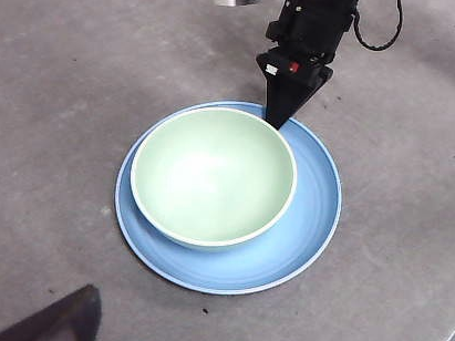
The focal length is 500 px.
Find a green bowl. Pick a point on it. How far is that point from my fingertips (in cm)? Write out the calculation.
Where the fingertips would meet: at (292, 296), depth ≈ 12.3 cm
Green bowl: at (215, 172), depth ≈ 48.1 cm
Ahead = object depth - fingertip depth = 48.1 - 12.3 = 35.8 cm
Right of the fingertips ≈ -7.1 cm
Down from the fingertips ≈ -3.3 cm
Distance = √(ahead² + right² + down²) = √(35.8² + (-7.1)² + (-3.3)²) = 36.6 cm
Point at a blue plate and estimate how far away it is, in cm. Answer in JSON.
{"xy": [278, 255], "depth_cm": 44.0}
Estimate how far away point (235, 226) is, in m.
0.447
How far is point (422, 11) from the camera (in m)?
0.732
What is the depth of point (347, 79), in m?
0.615
